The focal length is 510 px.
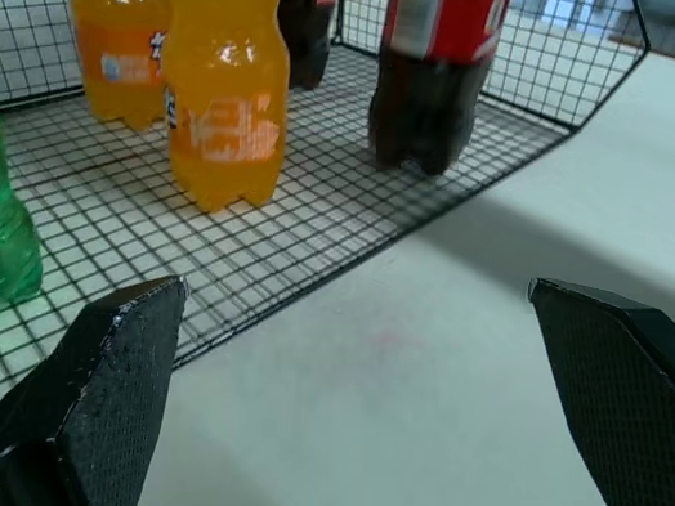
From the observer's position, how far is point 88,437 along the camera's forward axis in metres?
0.060

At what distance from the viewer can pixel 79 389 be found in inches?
2.35

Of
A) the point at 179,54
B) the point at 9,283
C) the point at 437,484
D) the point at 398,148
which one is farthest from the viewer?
the point at 398,148

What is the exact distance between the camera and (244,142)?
23.8 cm

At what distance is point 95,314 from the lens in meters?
0.072

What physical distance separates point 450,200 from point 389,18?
0.353 feet

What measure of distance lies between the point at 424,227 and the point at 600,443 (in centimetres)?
20.0

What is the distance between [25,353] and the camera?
0.183m

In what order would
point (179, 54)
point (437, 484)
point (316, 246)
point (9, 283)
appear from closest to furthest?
point (437, 484) < point (9, 283) < point (179, 54) < point (316, 246)

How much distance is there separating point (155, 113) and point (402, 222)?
170 mm

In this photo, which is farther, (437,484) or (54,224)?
(54,224)

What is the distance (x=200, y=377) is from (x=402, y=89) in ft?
0.643

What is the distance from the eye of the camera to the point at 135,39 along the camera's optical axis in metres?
0.280

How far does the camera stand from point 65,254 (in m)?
0.227

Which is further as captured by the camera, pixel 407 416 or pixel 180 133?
pixel 180 133

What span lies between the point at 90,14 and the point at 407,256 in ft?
0.716

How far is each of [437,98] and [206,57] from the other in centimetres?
13.1

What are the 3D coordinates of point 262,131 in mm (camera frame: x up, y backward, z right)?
(57, -240, -36)

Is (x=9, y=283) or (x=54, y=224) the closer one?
(x=9, y=283)

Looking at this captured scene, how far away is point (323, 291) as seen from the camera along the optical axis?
0.227 metres

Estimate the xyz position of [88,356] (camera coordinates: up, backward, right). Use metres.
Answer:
(-0.014, -0.065, -0.033)

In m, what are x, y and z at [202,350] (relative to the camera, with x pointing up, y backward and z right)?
(-0.038, -0.192, -0.052)

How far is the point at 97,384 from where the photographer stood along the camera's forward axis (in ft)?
0.206
